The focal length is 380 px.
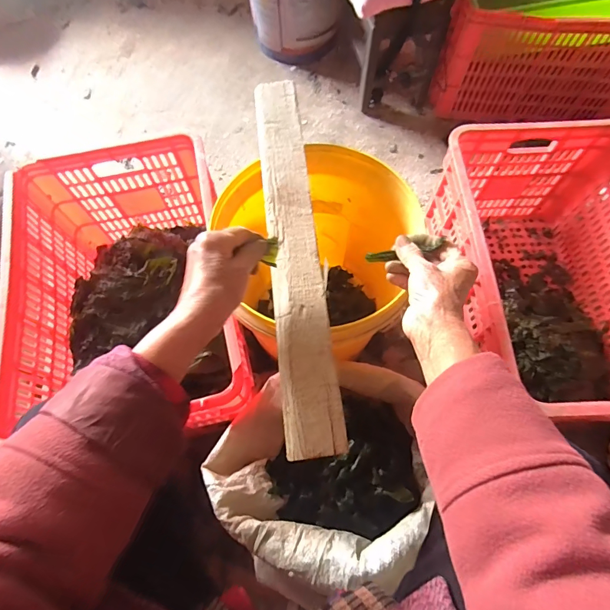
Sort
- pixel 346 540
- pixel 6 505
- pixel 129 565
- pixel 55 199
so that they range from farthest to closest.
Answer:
pixel 55 199, pixel 129 565, pixel 346 540, pixel 6 505

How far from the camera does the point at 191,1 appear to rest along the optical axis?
4.575 ft

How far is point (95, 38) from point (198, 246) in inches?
55.41

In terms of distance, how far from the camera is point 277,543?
1.743 ft

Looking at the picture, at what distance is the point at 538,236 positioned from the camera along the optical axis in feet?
3.22

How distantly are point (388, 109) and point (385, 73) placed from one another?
0.463 ft

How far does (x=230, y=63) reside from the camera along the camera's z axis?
1.25 m

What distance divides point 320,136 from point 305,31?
0.34 m

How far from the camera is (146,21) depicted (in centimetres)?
133.3

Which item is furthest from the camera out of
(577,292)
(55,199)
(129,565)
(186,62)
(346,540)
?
(186,62)

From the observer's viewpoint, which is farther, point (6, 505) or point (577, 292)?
point (577, 292)

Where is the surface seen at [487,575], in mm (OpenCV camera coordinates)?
(122, 180, 256)

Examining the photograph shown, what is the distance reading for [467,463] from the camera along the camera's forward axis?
284mm

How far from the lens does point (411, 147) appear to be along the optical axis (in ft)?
3.66

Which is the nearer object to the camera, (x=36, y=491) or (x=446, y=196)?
(x=36, y=491)

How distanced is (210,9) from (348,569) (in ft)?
5.70

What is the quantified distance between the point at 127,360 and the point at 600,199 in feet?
3.18

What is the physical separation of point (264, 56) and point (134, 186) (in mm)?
784

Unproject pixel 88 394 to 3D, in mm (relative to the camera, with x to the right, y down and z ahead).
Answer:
(-160, 66, 283)

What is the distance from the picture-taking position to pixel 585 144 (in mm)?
778

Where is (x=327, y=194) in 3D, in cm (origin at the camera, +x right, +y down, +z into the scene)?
(4.2, -20.7, 71.0)

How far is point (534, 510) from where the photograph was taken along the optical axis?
0.25 m

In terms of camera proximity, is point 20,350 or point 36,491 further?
point 20,350
